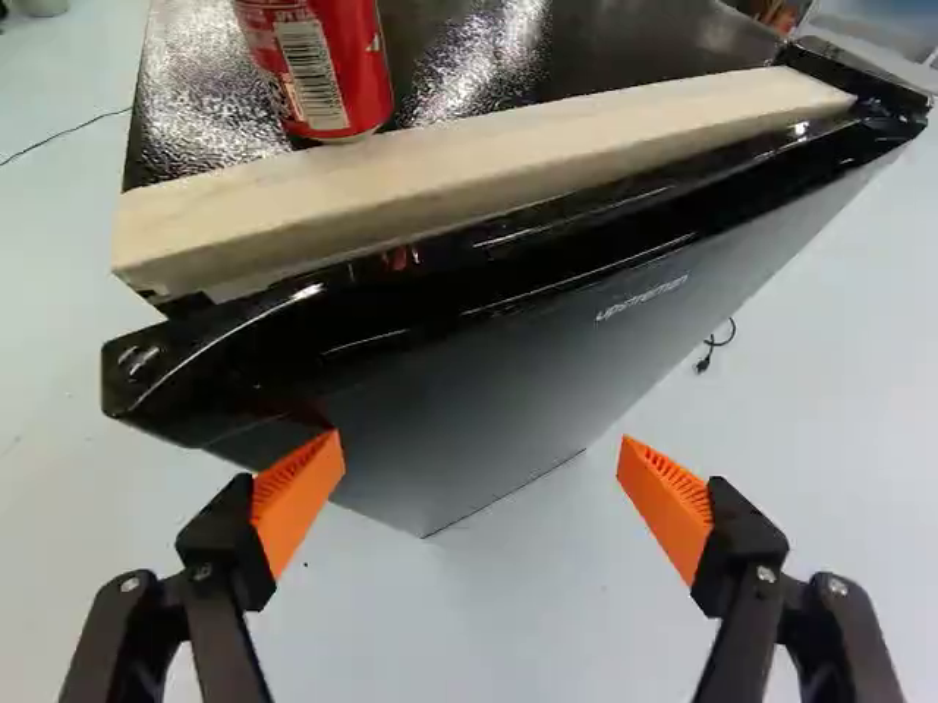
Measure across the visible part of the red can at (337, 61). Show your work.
True size ≈ 5.3 cm
Endpoints: (262, 75), (383, 53)
Size in pixels = √((383 − 262)² + (75 − 53)²) = 123 px
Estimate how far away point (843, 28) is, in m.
2.18
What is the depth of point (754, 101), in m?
0.21
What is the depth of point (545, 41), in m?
0.25
